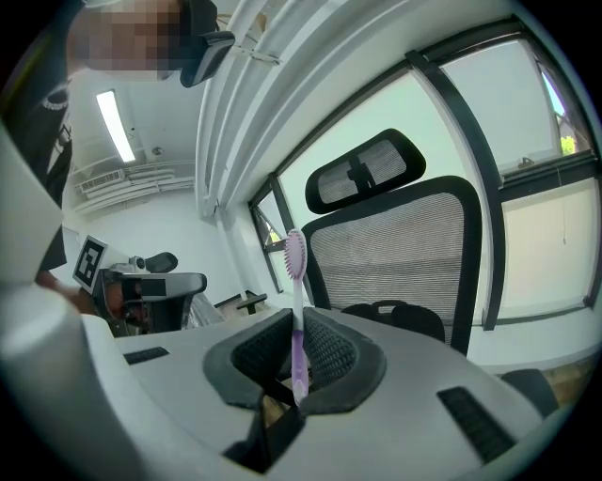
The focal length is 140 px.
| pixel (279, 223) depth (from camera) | 195.7 cm |
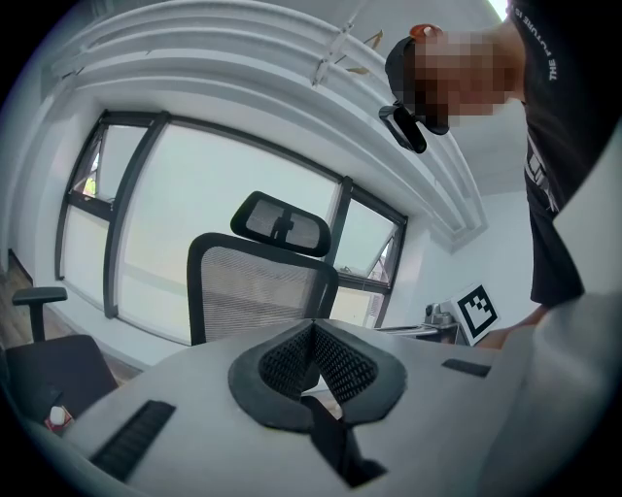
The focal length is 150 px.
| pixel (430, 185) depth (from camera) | 119.7 cm |
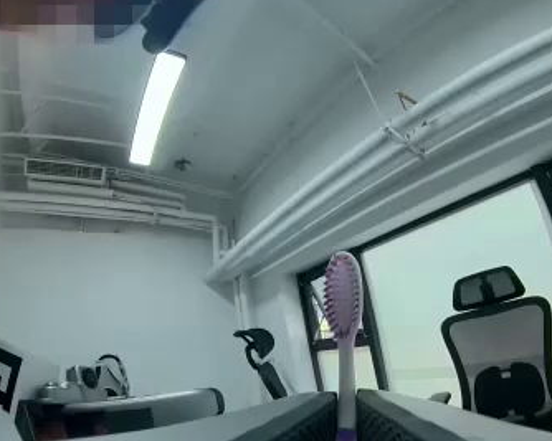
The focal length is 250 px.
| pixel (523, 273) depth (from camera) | 110.8 cm |
